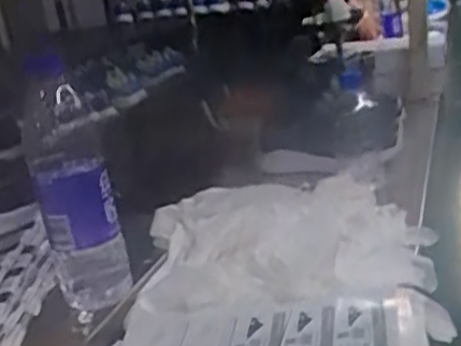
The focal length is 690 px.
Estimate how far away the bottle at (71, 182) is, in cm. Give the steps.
Endpoints: (39, 53), (106, 307)
True span ≈ 23.7 cm
Span in the image = √((106 - 39)² + (307 - 53)²) = 263 px
Distance = focal length · true span / span in the image = 690 · 23.7 / 263 = 62.2 cm
